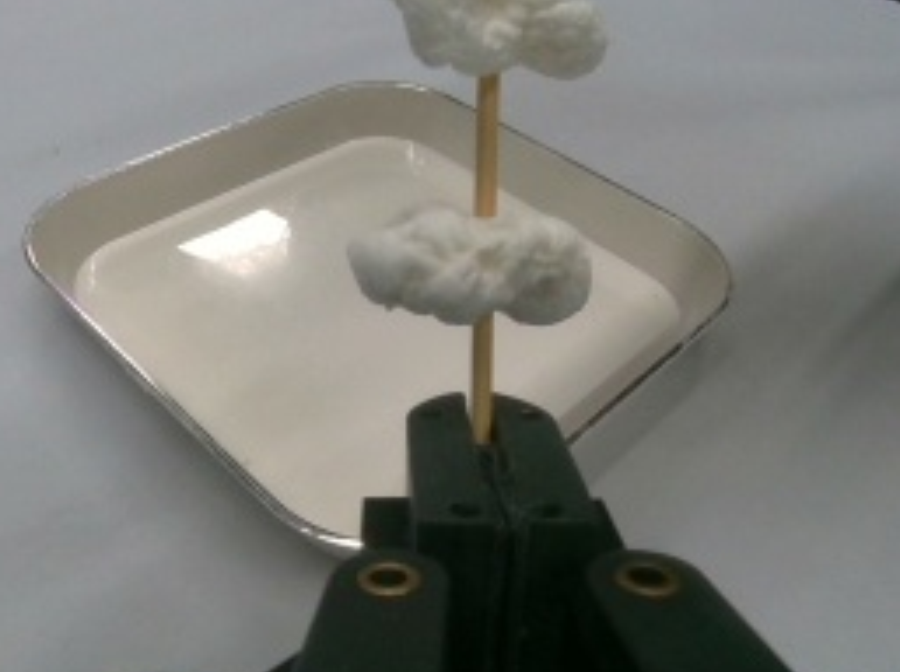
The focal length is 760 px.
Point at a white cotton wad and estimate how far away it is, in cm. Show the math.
Pixel: (453, 264)
Opposite edges: (469, 215), (469, 323)
Span in pixels = 323 - 215 = 108 px
Physical span: about 1.3 cm
Depth = focal length * physical span / span in pixels = 760 * 1.3 / 108 = 9.1 cm
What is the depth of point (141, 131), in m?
0.267
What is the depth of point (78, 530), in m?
0.161
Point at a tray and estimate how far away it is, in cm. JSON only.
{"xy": [187, 246], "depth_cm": 22.3}
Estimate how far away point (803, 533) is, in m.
0.174
